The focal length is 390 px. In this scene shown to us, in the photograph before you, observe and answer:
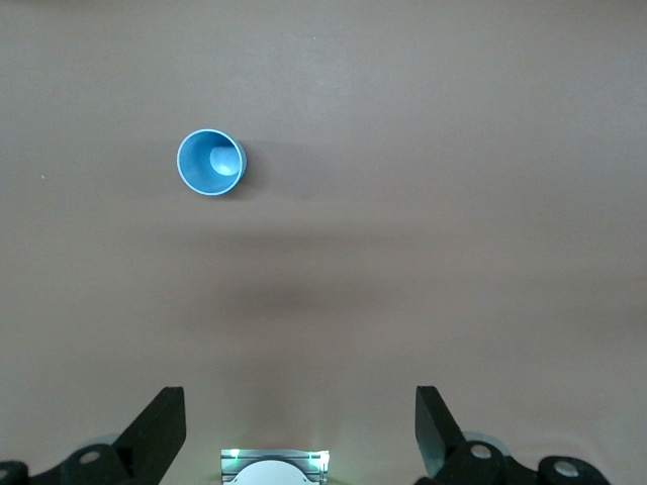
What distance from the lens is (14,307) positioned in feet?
2.04

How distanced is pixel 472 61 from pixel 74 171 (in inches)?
23.31

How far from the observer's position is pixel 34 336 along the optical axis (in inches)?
25.07

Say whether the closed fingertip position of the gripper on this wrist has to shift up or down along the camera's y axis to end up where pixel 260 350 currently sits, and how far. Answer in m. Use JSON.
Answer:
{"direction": "down", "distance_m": 0.113}

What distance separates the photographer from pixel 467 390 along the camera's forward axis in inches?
27.90

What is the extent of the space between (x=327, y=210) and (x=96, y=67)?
0.37 meters

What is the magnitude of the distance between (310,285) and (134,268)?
10.93 inches

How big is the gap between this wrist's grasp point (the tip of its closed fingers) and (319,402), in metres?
0.58

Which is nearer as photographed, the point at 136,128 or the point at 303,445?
the point at 136,128

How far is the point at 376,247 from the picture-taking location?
2.038ft

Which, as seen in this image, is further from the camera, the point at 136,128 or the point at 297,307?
the point at 297,307

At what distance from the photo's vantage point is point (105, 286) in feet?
2.03

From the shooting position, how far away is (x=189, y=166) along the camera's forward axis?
504mm

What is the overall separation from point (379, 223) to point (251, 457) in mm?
501

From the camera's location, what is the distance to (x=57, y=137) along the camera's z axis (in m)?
0.55

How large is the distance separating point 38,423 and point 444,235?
2.530 ft

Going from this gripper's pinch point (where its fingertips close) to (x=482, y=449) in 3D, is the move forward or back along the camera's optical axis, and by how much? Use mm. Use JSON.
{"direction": "back", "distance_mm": 61}

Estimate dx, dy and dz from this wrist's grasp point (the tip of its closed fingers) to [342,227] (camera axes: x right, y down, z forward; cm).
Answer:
(3.4, -9.2, 44.5)

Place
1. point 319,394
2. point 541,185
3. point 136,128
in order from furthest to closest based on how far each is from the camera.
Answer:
point 319,394, point 541,185, point 136,128

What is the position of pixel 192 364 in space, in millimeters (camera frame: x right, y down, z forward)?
(-229, 200, 666)

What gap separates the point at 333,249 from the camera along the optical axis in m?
0.62

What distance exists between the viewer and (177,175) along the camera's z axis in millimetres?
574

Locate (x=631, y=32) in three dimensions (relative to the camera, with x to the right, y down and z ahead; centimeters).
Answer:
(42.7, -30.0, 54.7)

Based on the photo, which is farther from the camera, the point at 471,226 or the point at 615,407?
the point at 615,407

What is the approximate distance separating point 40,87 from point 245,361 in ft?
1.65

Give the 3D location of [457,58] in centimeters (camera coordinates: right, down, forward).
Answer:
(18.3, -26.5, 54.5)

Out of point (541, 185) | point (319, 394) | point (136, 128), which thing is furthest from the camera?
point (319, 394)
